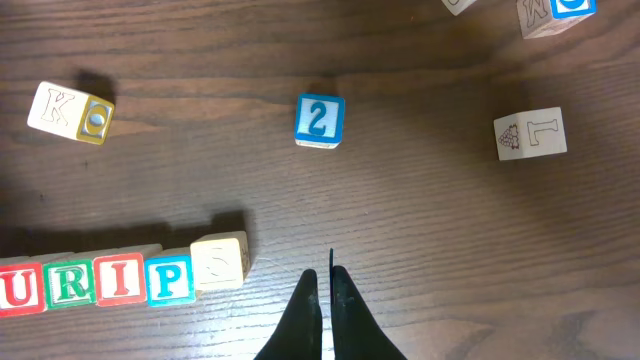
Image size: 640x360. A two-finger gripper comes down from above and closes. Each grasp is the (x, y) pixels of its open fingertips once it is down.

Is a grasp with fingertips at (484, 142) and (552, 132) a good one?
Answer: Yes

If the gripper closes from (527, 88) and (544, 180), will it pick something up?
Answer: Yes

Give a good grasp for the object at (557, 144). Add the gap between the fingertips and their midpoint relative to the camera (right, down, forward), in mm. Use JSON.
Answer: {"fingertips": [[483, 90], [553, 181]], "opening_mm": 84, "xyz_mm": [146, -31, 233]}

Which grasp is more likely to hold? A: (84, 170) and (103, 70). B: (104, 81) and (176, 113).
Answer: A

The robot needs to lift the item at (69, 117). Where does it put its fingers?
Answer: [[75, 150], [97, 86]]

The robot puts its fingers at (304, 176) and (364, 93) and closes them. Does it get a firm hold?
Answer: Yes

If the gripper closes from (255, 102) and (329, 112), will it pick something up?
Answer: No

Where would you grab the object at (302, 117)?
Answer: [[280, 122], [355, 128]]

